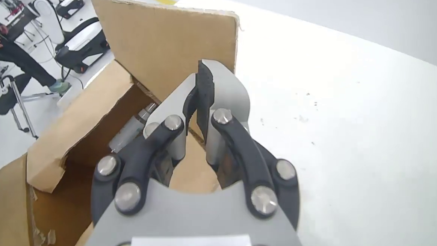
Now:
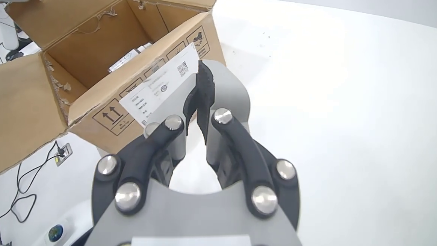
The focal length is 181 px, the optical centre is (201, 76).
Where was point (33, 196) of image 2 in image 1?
hidden
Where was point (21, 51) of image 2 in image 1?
[67, 45]
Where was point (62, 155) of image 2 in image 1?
hidden
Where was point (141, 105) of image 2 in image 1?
out of view
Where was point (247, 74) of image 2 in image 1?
hidden
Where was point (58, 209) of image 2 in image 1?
hidden
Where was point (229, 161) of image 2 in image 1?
on the gripper
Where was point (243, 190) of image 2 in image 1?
on the gripper
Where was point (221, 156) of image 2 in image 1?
on the gripper
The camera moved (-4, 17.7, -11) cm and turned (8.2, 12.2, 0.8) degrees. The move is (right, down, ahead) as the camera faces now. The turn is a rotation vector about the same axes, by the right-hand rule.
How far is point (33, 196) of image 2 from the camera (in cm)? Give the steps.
Same point in image 1: hidden, so can't triangulate
Depth by eye ≈ 99.7 cm
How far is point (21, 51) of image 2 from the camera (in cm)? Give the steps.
Same point in image 1: (67, 45)
Lens distortion: too large to triangulate
Depth by eye ≈ 177.2 cm
